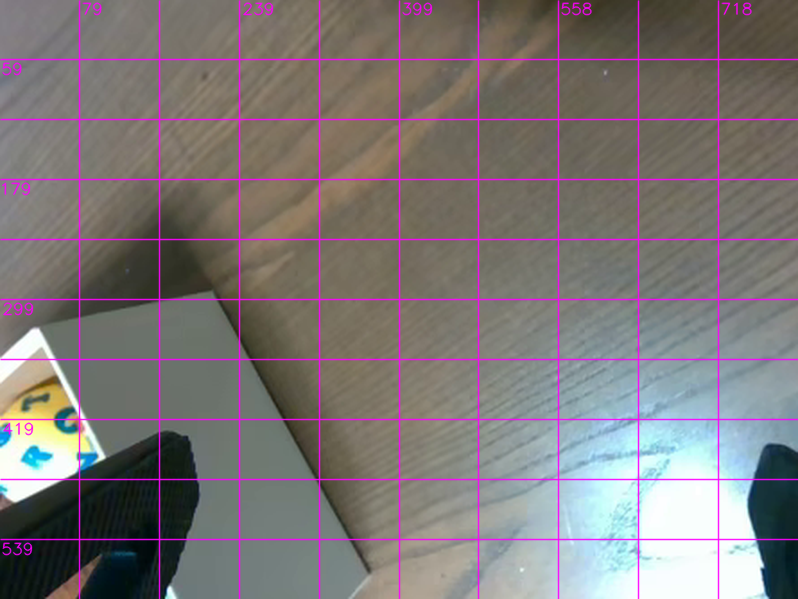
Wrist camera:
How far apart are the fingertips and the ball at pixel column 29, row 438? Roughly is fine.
About 29 cm.
